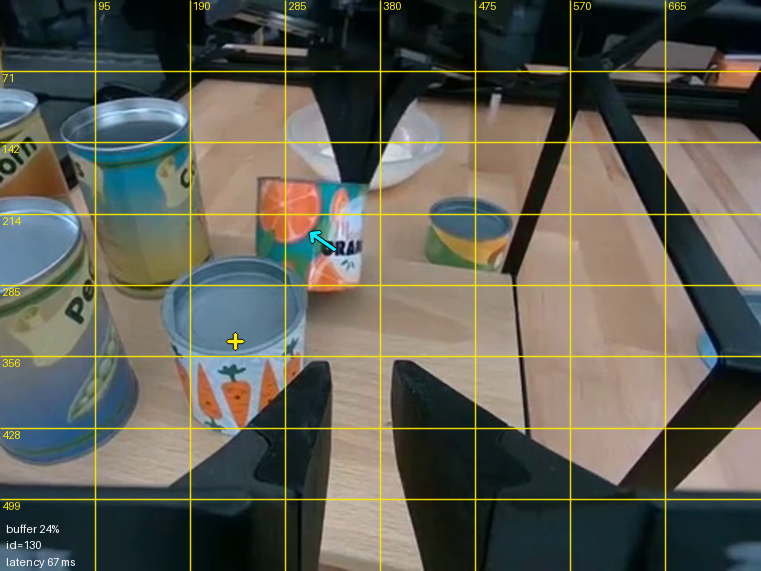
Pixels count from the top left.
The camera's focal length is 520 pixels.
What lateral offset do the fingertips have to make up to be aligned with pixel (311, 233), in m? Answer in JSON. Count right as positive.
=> {"right_m": -0.010}
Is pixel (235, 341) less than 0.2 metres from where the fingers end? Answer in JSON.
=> {"result": true}
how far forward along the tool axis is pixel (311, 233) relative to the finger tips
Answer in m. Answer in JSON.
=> {"result_m": 0.161}
